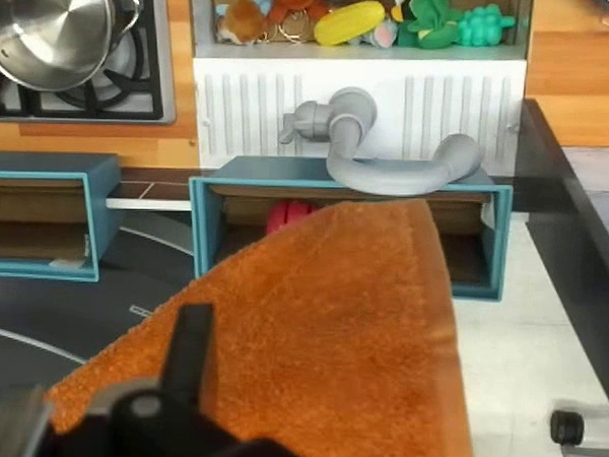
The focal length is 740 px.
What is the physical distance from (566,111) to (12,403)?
67.7cm

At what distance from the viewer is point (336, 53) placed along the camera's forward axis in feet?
2.428

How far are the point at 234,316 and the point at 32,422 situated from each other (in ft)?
0.777

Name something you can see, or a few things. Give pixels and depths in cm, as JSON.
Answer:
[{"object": "towel", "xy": [341, 321], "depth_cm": 32.4}]

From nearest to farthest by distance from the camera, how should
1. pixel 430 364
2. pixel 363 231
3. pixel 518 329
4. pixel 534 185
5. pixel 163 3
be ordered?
1. pixel 430 364
2. pixel 363 231
3. pixel 534 185
4. pixel 163 3
5. pixel 518 329

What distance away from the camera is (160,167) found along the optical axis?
0.761 metres

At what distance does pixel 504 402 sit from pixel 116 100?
991mm

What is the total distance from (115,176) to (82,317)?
15.0 cm

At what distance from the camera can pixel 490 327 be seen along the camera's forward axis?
1.340m

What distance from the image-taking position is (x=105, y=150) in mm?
772

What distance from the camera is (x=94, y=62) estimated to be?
65.7 centimetres

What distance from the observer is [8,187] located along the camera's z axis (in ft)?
2.203

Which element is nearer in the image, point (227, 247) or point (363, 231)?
point (363, 231)

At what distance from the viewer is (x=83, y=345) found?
0.602 meters

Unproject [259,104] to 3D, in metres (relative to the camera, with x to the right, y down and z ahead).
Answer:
(-0.045, -0.122, 0.737)

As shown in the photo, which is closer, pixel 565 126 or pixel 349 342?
pixel 349 342

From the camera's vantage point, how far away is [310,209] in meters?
0.632

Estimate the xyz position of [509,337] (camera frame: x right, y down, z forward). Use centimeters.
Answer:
(37.1, 19.8, 134.7)
